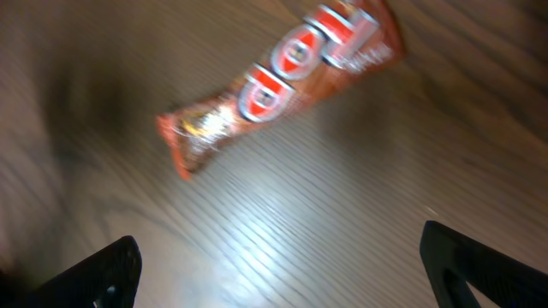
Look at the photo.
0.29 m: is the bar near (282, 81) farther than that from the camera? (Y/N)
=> N
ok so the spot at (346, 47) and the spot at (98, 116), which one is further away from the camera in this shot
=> The spot at (98, 116)
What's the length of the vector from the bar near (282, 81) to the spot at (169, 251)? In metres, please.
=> 0.167 m
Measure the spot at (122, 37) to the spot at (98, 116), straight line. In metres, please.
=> 0.071 m
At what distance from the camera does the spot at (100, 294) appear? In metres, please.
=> 0.073 m
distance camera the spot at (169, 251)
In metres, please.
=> 0.230 m
